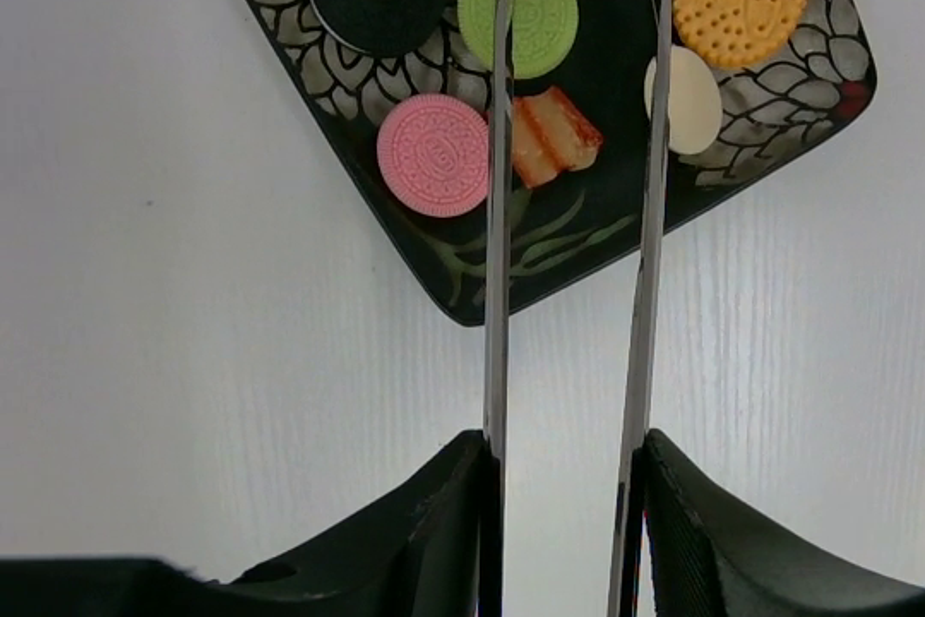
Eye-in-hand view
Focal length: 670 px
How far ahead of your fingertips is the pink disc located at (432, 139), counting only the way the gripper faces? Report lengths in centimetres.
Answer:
About 13.3 centimetres.
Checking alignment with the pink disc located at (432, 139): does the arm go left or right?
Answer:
Left.
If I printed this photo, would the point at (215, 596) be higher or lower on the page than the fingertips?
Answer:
In the photo, the point at (215, 596) appears lower than the fingertips.
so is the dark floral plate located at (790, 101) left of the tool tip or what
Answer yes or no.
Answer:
no
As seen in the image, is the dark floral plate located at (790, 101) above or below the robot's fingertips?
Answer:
In the image, the dark floral plate located at (790, 101) is above the robot's fingertips.
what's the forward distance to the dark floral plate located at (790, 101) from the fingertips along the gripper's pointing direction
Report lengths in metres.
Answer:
The dark floral plate located at (790, 101) is 0.160 metres ahead.
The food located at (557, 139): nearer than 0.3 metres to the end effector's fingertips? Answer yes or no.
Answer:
yes
